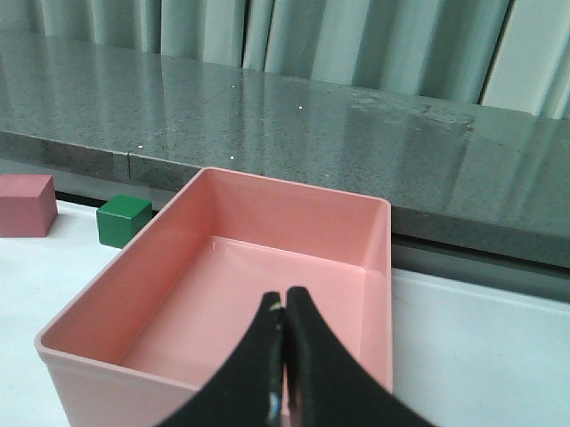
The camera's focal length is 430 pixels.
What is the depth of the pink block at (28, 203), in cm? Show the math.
Physical size ≈ 8.4 cm
Opposite edges: (28, 174), (28, 236)
Size in the image = 236 - 174 = 62 px
Distance from the camera = focal length * physical size / size in the image = 430 * 8.4 / 62 = 58.3 cm
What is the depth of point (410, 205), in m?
0.53
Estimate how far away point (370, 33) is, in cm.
95.2
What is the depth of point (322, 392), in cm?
6.9
